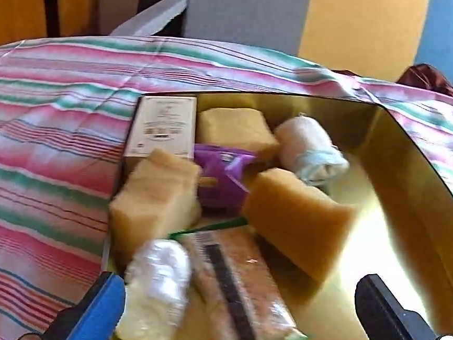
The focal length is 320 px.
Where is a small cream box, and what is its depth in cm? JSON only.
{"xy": [163, 125], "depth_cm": 26.3}
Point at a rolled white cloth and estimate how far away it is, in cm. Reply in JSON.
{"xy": [312, 151], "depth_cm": 28.2}
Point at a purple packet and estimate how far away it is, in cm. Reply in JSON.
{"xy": [223, 178], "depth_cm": 25.8}
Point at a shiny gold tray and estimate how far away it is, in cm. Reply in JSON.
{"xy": [414, 185], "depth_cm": 29.5}
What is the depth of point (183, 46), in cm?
48.4
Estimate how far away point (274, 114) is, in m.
0.339
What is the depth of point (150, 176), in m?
0.206
